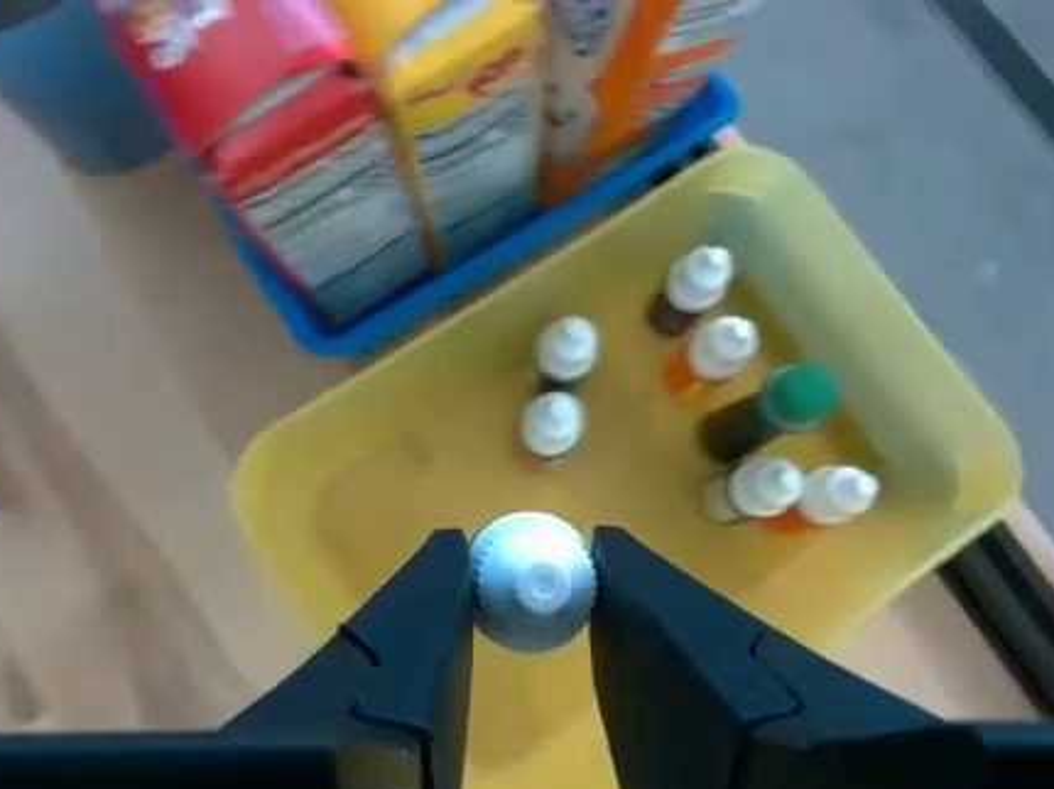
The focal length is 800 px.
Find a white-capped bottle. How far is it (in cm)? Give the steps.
Position in the image: (535, 581)
Opposite edges: (528, 513), (541, 650)
Apparent size = sqrt((541 - 528)**2 + (650 - 513)**2) = 138 px
Real size ~ 1.6 cm
Depth = focal length * real size / apparent size = 800 * 1.6 / 138 = 9.3 cm
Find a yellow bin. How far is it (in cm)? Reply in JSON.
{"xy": [915, 405], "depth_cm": 22.7}
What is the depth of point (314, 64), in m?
0.157
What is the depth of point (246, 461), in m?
0.202
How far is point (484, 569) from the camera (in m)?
0.094
